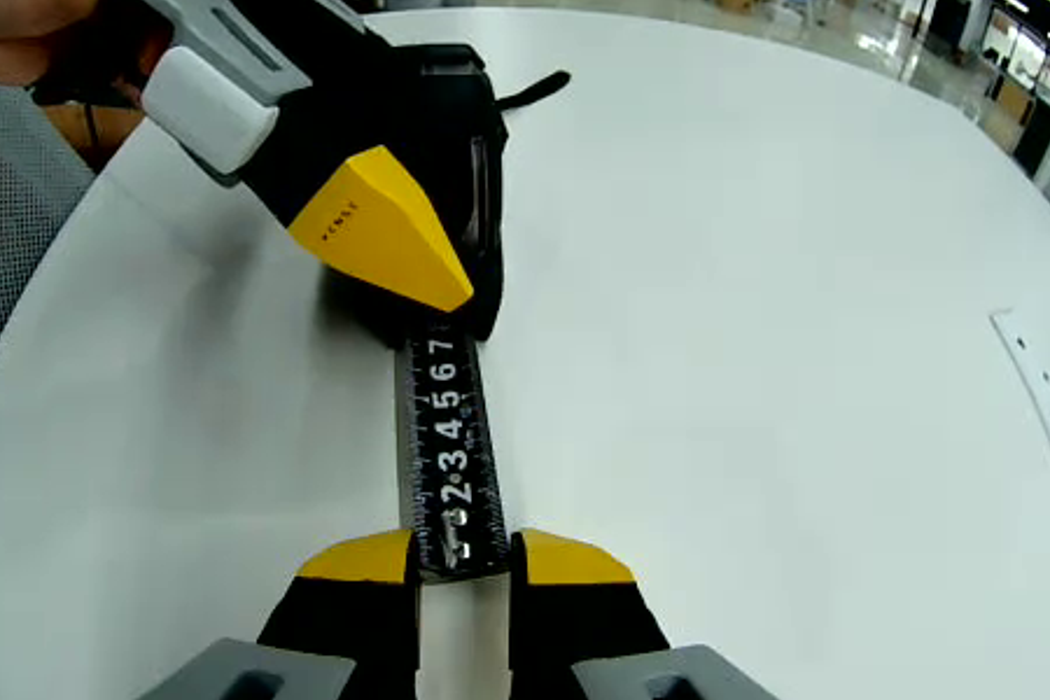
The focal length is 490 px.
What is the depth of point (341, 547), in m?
0.089
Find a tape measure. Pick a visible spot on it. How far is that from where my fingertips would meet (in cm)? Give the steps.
Where the fingertips would meet: pixel (484, 515), depth ≈ 12.5 cm
Tape measure: pixel (458, 528), depth ≈ 11.0 cm
Ahead = object depth - fingertip depth = 11.0 - 12.5 = -1.5 cm
Right of the fingertips ≈ -0.7 cm
Down from the fingertips ≈ -0.4 cm
Straight-line distance = √(ahead² + right² + down²) = √((-1.5)² + (-0.7)² + (-0.4)²) = 1.7 cm
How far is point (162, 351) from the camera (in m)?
0.168
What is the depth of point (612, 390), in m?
0.162
